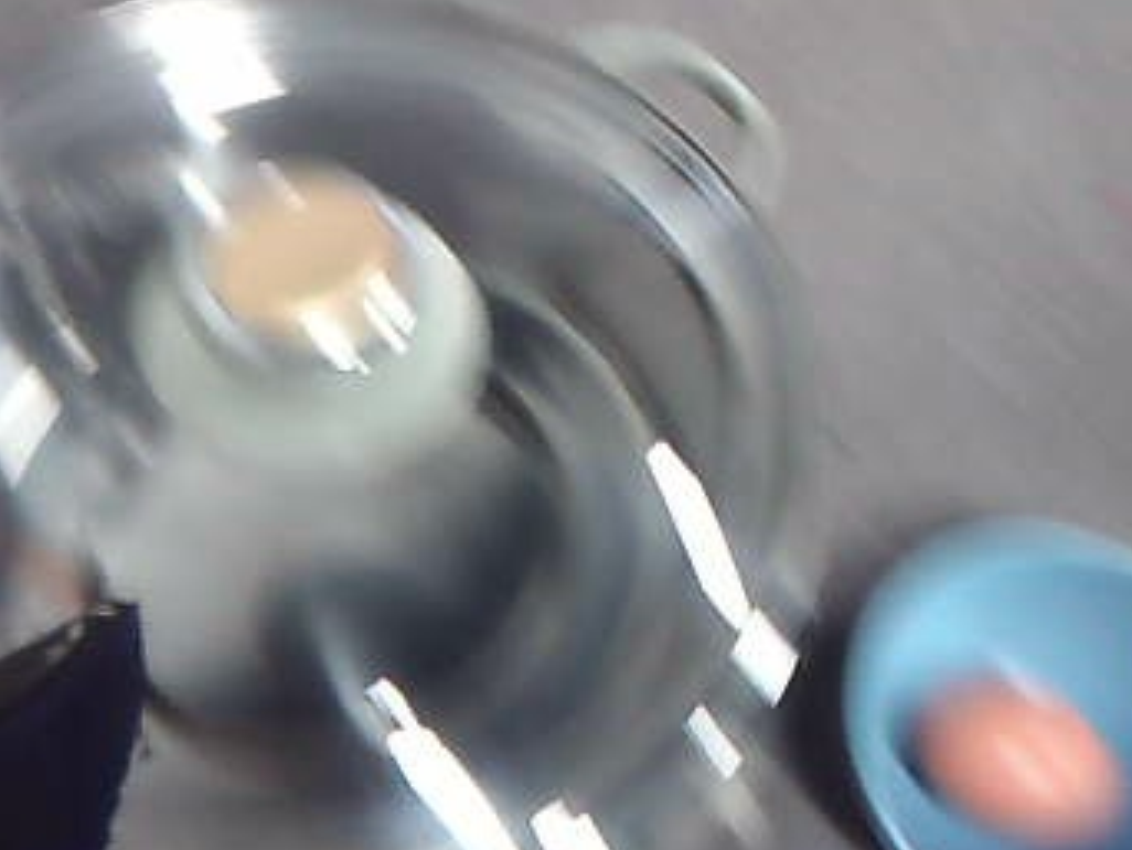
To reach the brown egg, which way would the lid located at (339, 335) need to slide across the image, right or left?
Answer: right
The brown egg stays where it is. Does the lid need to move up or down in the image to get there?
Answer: down
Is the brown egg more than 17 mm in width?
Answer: yep
